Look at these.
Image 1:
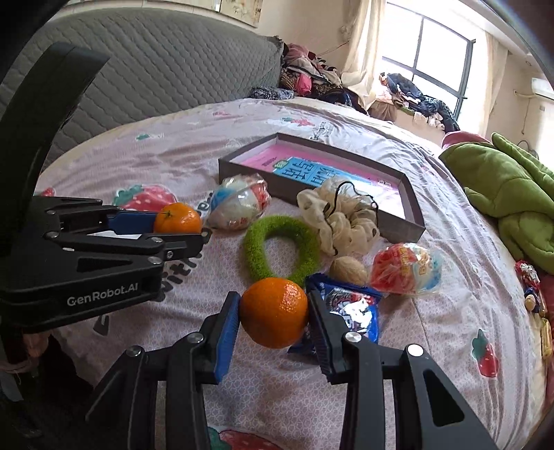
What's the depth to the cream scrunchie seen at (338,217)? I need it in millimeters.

183 mm

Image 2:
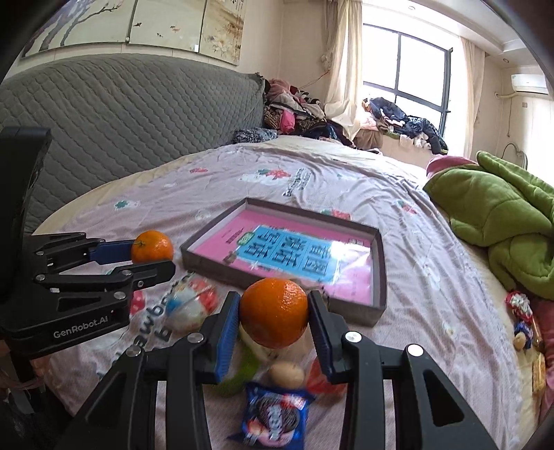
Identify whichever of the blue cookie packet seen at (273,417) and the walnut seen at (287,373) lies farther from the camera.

The walnut

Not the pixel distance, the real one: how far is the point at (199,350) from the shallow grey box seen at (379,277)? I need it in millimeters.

300 mm

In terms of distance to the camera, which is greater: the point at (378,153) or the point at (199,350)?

The point at (378,153)

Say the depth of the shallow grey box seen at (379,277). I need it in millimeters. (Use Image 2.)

300 mm

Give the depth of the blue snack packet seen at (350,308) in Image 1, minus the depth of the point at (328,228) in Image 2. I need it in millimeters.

-288 mm

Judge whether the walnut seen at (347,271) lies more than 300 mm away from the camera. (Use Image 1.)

No

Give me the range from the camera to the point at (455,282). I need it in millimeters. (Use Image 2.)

300 mm

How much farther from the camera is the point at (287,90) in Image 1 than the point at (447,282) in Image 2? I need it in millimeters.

1044 mm

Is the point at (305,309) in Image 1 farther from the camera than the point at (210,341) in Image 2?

Yes

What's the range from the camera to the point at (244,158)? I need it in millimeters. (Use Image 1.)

348 mm

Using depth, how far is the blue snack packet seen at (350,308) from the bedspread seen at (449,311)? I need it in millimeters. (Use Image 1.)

137 mm

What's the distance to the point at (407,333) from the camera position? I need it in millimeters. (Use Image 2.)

223 mm

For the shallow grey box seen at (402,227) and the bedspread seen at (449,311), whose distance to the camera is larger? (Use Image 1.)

The shallow grey box

